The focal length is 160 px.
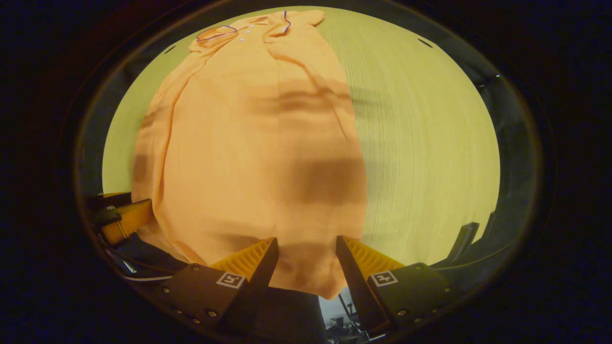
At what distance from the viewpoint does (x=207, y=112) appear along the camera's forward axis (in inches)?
4.78

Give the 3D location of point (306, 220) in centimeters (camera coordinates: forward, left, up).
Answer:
(12.9, 0.0, -4.4)

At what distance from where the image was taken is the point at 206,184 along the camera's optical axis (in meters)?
0.12

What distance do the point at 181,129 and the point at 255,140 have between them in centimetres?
9.7

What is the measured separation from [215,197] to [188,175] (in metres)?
0.04

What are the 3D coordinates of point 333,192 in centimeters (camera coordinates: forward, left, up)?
(12.9, -2.2, -1.6)

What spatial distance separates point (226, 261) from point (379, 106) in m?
0.21

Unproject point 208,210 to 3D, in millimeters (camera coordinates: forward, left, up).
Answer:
(127, 97, -39)

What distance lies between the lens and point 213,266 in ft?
0.25

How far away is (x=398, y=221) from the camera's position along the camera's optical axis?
0.13 m

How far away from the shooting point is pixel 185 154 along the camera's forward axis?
0.12 meters

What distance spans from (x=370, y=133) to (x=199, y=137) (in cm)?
16.7

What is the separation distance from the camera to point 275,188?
12.9 centimetres

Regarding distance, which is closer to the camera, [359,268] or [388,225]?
[359,268]

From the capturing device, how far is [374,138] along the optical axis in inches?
5.08

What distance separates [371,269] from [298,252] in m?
0.07

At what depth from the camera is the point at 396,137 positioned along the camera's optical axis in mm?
129

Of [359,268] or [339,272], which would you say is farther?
[339,272]

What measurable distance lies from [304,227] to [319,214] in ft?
0.06

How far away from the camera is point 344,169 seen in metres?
0.13
